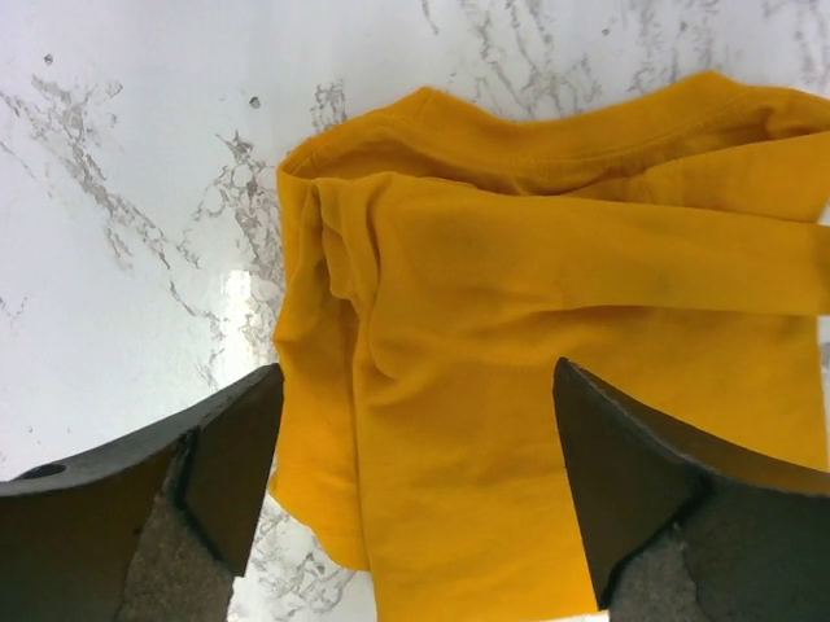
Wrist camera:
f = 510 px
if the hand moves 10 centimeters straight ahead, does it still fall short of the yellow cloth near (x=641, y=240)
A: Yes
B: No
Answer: B
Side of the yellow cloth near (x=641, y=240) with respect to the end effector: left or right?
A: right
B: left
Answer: A
